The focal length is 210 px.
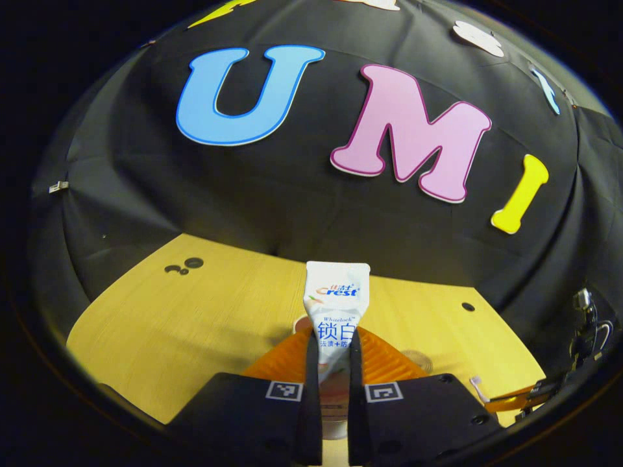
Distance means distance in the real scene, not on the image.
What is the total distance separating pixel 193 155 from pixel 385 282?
0.636m

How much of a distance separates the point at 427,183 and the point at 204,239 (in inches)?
24.19

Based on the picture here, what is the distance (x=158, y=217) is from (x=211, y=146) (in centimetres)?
30.1

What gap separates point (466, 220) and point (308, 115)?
1.575 ft

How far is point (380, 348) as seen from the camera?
101 millimetres

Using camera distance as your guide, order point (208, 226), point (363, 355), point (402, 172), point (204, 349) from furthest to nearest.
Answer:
point (208, 226)
point (402, 172)
point (204, 349)
point (363, 355)

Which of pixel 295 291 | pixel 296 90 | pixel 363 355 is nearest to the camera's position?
pixel 363 355

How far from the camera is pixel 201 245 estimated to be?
54.3 centimetres

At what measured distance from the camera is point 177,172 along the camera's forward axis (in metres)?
0.429

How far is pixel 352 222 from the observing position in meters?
0.479

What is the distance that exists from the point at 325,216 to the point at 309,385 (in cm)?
42.7

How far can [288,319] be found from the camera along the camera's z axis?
370 millimetres

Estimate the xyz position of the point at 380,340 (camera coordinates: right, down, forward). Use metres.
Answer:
(0.042, 0.078, 0.112)

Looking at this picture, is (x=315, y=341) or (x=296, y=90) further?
(x=296, y=90)

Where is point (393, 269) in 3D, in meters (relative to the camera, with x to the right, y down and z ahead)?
(0.230, 0.116, 0.546)

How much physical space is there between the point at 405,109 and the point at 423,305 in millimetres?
546

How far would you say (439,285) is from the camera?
1.875ft

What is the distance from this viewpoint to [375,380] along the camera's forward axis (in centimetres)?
7.1

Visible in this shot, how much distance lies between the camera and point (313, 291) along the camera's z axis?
0.136m

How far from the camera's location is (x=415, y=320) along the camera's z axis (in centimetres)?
41.4

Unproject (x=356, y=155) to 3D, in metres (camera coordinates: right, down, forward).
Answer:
(0.088, -0.181, 0.391)

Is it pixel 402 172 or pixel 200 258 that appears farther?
pixel 200 258

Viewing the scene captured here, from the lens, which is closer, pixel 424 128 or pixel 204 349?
pixel 204 349
